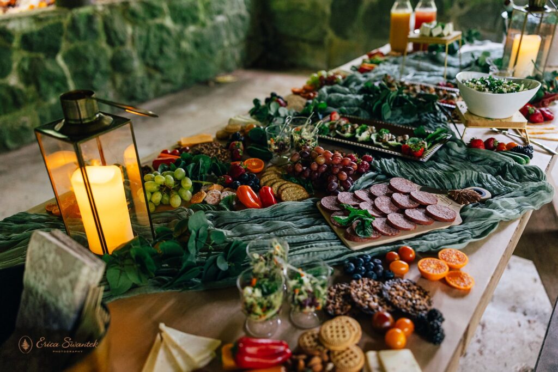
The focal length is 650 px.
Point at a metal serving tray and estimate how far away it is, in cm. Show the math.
Location: (392, 130)
Opposite edges: (318, 135), (443, 144)
Size in pixels = sqrt((443 - 318)^2 + (144 - 135)^2) = 125 px
Physical size ≈ 30.7 cm
Distance from the camera = focal length * physical size / size in pixels = 650 * 30.7 / 125 = 159.6 cm
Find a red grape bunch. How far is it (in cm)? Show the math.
Location: (328, 168)
Opposite edges: (289, 165), (369, 169)
Size in pixels = sqrt((369 - 289)^2 + (169 - 165)^2) = 80 px
Physical size ≈ 17.0 cm
Distance from the camera = focal length * physical size / size in pixels = 650 * 17.0 / 80 = 138.1 cm
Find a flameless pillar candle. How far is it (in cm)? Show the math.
Location: (103, 206)
Opposite edges: (95, 166), (111, 252)
Size in pixels = sqrt((111 - 95)^2 + (252 - 166)^2) = 87 px
Physical size ≈ 15.2 cm
Distance from the camera = focal length * physical size / size in pixels = 650 * 15.2 / 87 = 113.6 cm
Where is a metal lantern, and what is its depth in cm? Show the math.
Location: (95, 172)
Opposite edges: (73, 90), (116, 247)
Size in pixels = sqrt((116 - 73)^2 + (247 - 90)^2) = 163 px
Physical size ≈ 27.5 cm
Distance from the camera = focal length * physical size / size in pixels = 650 * 27.5 / 163 = 109.7 cm
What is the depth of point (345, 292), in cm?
107.2
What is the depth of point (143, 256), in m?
1.094
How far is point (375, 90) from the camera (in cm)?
177.0
